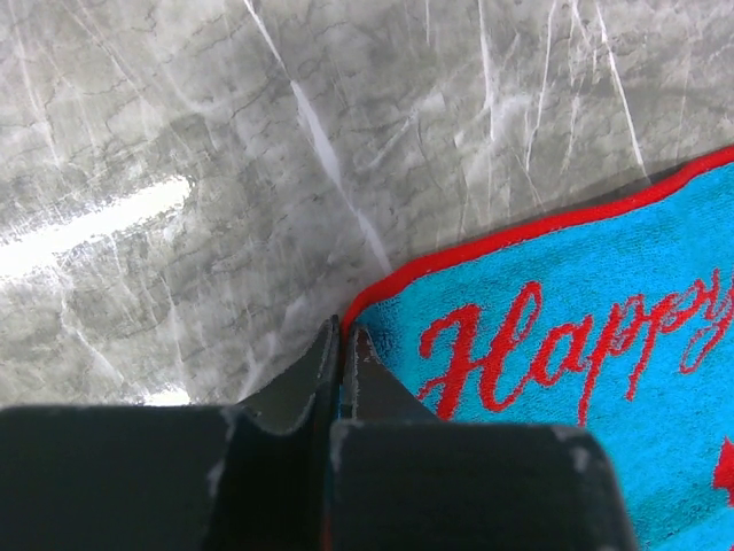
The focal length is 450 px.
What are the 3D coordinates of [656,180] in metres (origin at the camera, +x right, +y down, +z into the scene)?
(0.116, -0.039, 0.177)

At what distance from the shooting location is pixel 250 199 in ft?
0.447

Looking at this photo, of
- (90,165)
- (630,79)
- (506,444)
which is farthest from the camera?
(630,79)

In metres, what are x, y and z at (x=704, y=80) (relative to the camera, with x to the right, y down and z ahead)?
(0.131, -0.076, 0.172)

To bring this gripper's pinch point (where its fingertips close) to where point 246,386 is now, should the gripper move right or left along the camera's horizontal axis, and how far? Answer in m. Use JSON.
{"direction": "left", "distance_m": 0.034}

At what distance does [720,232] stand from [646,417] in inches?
3.39

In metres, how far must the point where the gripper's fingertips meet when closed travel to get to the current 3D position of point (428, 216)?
0.048

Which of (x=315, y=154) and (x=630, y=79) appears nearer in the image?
(x=315, y=154)

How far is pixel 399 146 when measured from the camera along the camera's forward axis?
145mm

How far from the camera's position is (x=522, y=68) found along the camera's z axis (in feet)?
0.493

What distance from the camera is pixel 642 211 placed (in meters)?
0.173

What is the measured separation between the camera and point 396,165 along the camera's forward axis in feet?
0.480

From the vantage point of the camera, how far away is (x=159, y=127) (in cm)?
12.5

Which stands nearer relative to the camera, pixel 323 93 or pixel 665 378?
pixel 323 93

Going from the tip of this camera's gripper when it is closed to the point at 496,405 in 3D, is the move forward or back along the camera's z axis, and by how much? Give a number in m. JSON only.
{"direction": "forward", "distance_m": 0.027}

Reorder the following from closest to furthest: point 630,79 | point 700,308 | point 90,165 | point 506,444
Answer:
point 506,444 < point 90,165 < point 630,79 < point 700,308

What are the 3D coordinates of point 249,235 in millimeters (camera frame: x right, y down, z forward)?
(-36, -13, 139)

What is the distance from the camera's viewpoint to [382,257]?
0.152 metres

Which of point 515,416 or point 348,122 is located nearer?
point 348,122

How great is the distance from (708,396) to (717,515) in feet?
0.229

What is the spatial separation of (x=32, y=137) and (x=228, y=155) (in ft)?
0.164

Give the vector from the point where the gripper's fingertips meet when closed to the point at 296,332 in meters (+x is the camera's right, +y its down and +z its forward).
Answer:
(-0.017, 0.000, 0.001)

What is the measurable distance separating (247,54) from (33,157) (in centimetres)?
6.4

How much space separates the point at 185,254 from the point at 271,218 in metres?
0.028

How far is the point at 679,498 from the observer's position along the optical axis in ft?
0.719

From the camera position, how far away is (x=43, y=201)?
0.398ft

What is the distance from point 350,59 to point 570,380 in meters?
0.148
